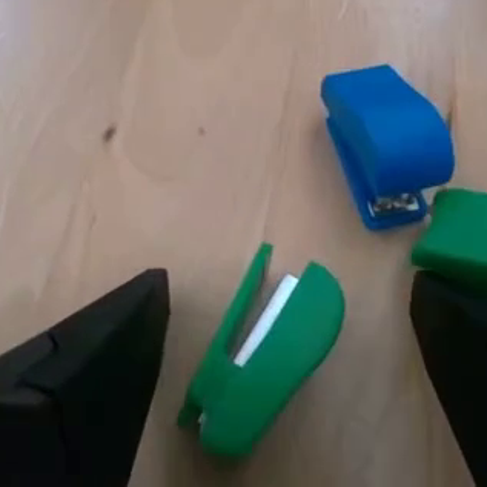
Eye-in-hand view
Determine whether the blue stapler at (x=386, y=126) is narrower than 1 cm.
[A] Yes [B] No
B
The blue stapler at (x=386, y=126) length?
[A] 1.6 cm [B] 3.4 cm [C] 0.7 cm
B
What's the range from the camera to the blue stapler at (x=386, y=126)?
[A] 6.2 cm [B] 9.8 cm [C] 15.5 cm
B
